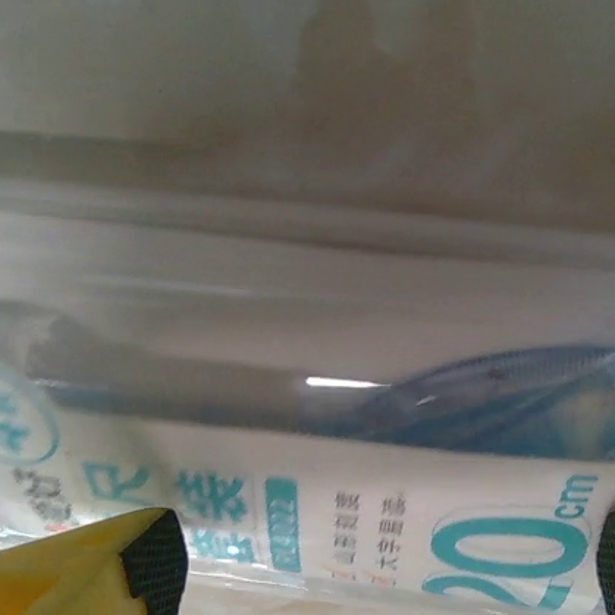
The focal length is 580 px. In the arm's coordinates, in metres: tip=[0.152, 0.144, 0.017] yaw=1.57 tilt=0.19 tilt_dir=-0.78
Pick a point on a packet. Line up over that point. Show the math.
Packet: pixel (361, 511)
Going straight down, the gripper lands at: (395, 529)
Gap right in the picture ≈ -0.005 m
Gap up in the picture ≈ 0.004 m
Picture right, in the arm's axes = (cos(yaw), sin(yaw)) = (cos(1.57), sin(1.57)) = (0.001, 1.000)
Picture up, in the arm's axes = (-sin(yaw), cos(yaw)) = (-1.000, 0.001)
Move = gap right * picture right + gap up * picture up = -0.005 * (0.001, 1.000) + 0.004 * (-1.000, 0.001) = (-0.004, -0.005) m
Goal = tip + move = (0.152, 0.144) + (-0.004, -0.005) = (0.148, 0.139) m
Distance to move = sqrt((-0.004)^2 + (-0.005)^2) = 0.006 m
Lined up before moving (within 0.02 m)? 0.006 < 0.02, so yes
